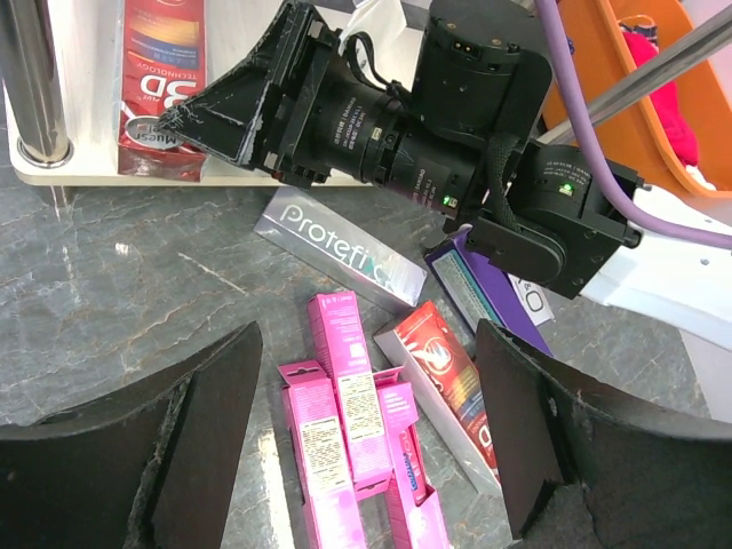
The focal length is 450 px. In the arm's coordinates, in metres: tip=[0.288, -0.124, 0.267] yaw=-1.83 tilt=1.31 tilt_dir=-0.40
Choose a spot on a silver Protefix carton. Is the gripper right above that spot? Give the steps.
Silver Protefix carton: at (295, 222)
Going straight down, the gripper lands at: (218, 408)
Offset right in the image ≈ 0.039 m
Offset up in the image ≈ 0.158 m
Image right, in the arm's axes = (cos(yaw), sin(yaw)) = (cos(-1.83), sin(-1.83)) = (-0.256, -0.967)
Image up, in the arm's axes = (-sin(yaw), cos(yaw)) = (0.967, -0.256)
Move = offset right × image right + offset up × image up = 0.039 × (-0.256, -0.967) + 0.158 × (0.967, -0.256) = (0.143, -0.078) m
Goal = tip + move = (0.288, -0.124) + (0.143, -0.078) = (0.431, -0.202) m
Length of the move = √(0.143² + (-0.078)²) = 0.163 m
Lined up (within 0.02 m)? 0.163 ≥ 0.02, so no
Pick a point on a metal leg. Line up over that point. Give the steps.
Metal leg: at (710, 37)
Going straight down, the gripper lands at: (218, 408)
Offset right in the image ≈ 0.278 m
Offset up in the image ≈ 0.261 m
Image right, in the arm's axes = (cos(yaw), sin(yaw)) = (cos(-1.83), sin(-1.83)) = (-0.256, -0.967)
Image up, in the arm's axes = (-sin(yaw), cos(yaw)) = (0.967, -0.256)
Move = offset right × image right + offset up × image up = 0.278 × (-0.256, -0.967) + 0.261 × (0.967, -0.256) = (0.181, -0.336) m
Goal = tip + move = (0.288, -0.124) + (0.181, -0.336) = (0.469, -0.460) m
Length of the move = √(0.181² + (-0.336)²) = 0.382 m
Lined up already (within 0.02 m)? 0.382 ≥ 0.02, so no
